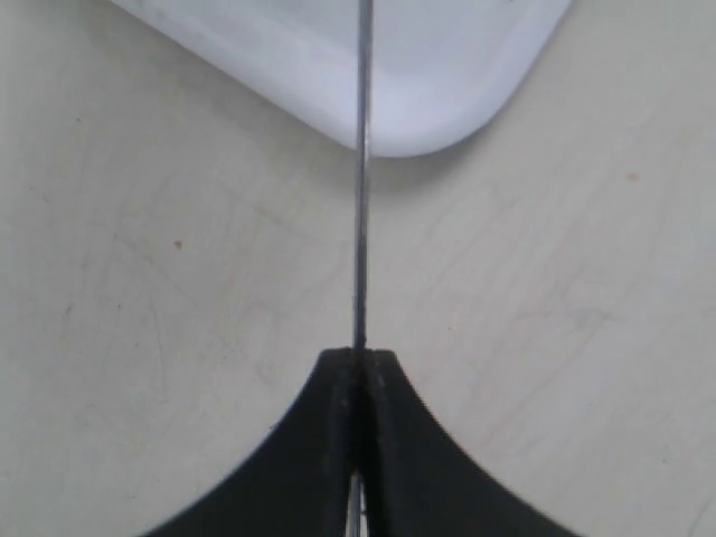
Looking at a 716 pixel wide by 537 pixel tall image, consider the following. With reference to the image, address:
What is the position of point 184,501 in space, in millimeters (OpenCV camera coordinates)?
(-61, 91, 196)

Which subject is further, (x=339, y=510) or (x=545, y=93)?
(x=545, y=93)

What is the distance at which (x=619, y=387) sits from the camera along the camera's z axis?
13.9 centimetres

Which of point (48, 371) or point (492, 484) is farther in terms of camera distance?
point (48, 371)

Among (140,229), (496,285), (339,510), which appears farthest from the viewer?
(140,229)

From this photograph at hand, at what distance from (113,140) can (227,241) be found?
4.8cm

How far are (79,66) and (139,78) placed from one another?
0.02m

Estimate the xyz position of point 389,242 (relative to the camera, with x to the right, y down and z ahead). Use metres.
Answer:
(0.009, 0.000, 0.150)

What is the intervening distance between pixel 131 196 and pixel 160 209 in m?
0.01

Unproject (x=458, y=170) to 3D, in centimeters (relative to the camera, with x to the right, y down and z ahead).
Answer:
(2.6, -1.9, 14.0)

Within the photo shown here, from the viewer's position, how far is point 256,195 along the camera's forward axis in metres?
0.16

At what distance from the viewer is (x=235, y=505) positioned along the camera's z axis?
2.50 inches

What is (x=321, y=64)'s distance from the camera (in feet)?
0.46

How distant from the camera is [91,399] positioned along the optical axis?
20.0 cm

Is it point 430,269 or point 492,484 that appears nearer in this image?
point 492,484

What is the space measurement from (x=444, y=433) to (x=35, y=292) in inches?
6.68

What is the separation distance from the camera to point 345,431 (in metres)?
0.08

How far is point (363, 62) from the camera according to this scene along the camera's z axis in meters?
0.14

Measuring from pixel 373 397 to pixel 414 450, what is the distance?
0.02 metres

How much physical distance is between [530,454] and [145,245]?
0.13m

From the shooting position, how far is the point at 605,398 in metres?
0.14

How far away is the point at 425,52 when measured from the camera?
0.443 ft

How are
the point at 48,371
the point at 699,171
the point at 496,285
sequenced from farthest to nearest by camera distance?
the point at 48,371
the point at 496,285
the point at 699,171
